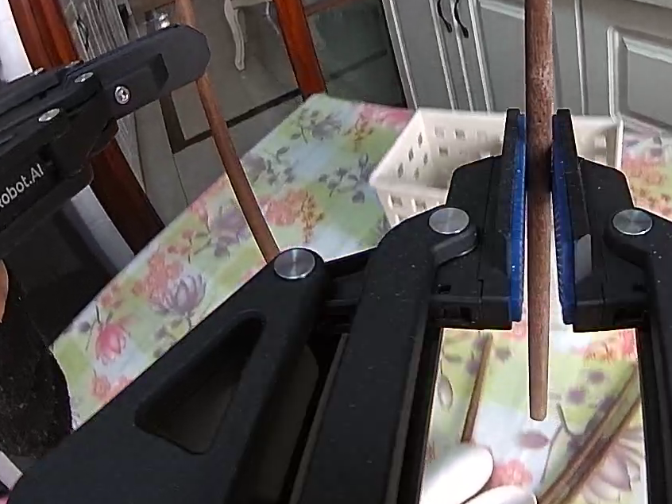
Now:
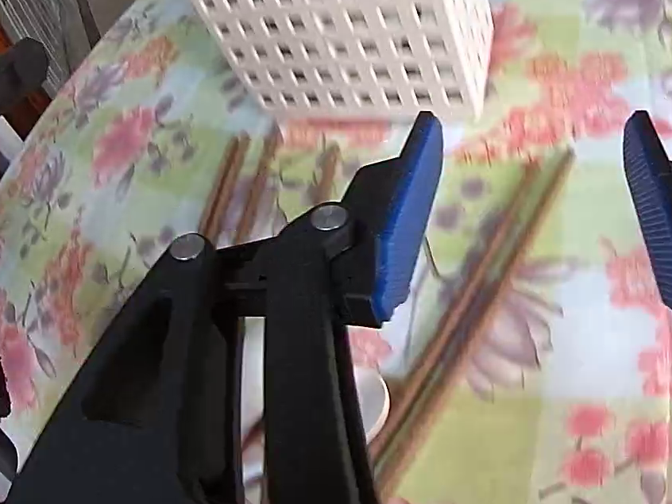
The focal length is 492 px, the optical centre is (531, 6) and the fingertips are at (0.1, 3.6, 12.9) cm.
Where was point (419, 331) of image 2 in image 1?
[553, 466]
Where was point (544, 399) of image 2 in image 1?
out of view
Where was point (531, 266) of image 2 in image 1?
[631, 430]
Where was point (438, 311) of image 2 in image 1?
[568, 455]
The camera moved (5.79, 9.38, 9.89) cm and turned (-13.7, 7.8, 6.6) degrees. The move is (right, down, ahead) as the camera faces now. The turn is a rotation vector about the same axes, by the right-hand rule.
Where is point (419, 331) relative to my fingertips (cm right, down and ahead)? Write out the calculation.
Same point in image 1: (553, 466)
Lens distortion: too large to triangulate
Estimated depth: about 16.8 cm
Right of the camera: about -4.7 cm
Down from the camera: about 13.6 cm
From the fingertips = (right, down, depth) - fingertips = (-4.7, 13.6, 16.8) - (0.1, 3.6, 12.9) = (-4.8, 10.0, 3.9) cm
Would the fingertips close on that exact spot? no
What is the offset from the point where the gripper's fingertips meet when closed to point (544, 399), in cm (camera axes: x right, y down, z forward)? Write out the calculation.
Same point in image 1: out of view, so can't triangulate
Estimated depth: about 14.1 cm
Right of the camera: about 0.5 cm
Down from the camera: about 14.8 cm
From the fingertips = (right, down, depth) - fingertips = (0.5, 14.8, 14.1) - (0.1, 3.6, 12.9) = (0.4, 11.2, 1.2) cm
Would the fingertips close on that exact spot? no
